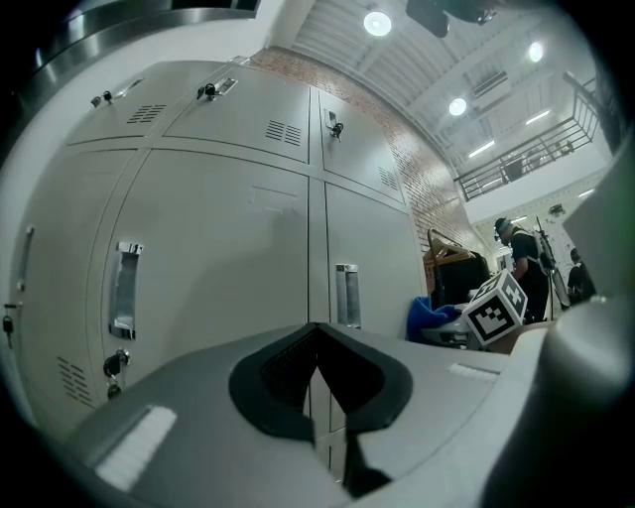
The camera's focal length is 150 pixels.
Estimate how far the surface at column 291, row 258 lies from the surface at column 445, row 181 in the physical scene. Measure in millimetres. The distance is about 4823 millimetres.
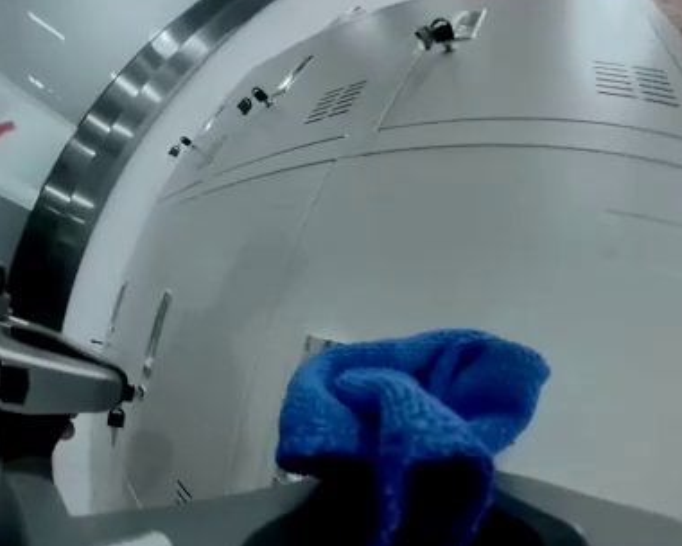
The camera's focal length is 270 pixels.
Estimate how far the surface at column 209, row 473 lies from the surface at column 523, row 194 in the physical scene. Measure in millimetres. The distance is about 301 millimetres.
